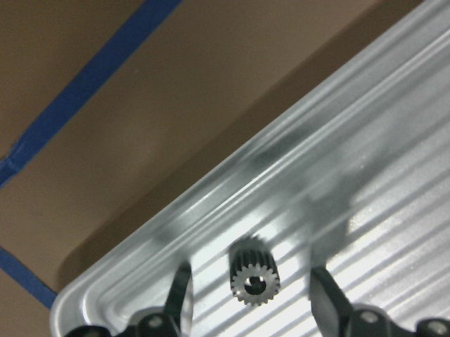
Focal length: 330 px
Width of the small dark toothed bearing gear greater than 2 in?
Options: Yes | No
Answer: No
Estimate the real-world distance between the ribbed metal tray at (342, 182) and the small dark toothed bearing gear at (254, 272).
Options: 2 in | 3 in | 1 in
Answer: 2 in
